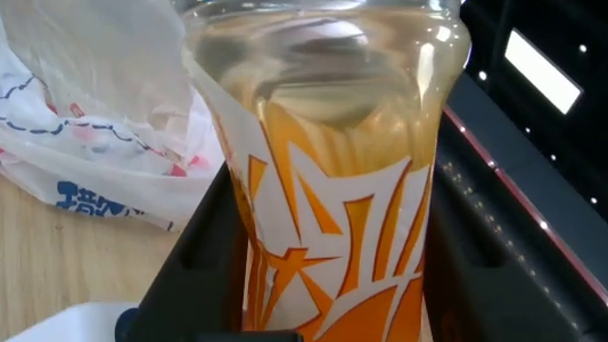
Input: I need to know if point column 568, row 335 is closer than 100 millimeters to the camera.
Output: Yes.
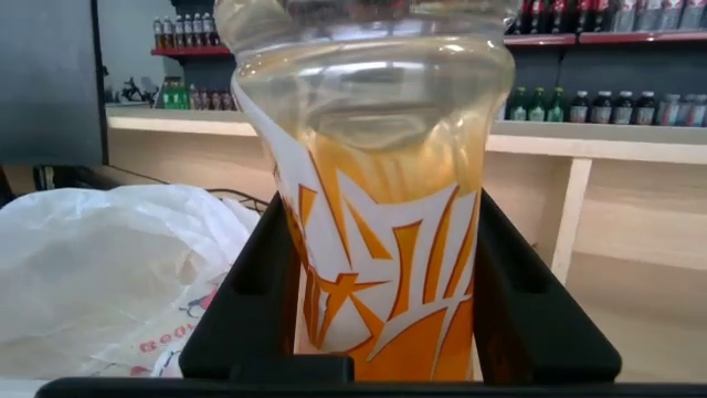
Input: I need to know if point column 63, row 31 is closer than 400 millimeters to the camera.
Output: No.
